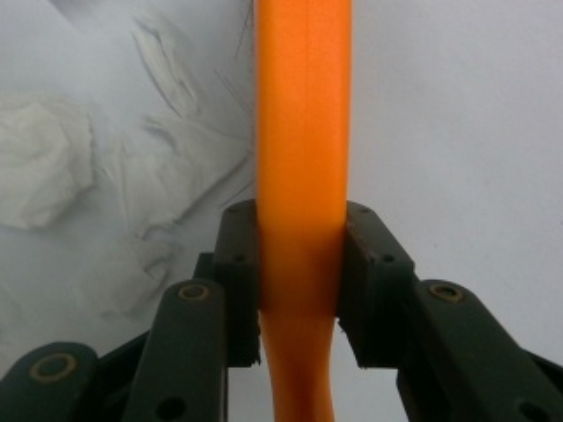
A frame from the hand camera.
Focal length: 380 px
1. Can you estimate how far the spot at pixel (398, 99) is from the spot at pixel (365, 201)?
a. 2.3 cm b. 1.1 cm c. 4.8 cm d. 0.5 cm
c.
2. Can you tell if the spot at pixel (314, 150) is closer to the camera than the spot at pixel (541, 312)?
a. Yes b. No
a.
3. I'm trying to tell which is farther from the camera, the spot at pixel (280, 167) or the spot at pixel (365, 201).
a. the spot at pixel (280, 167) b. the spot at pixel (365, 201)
b.
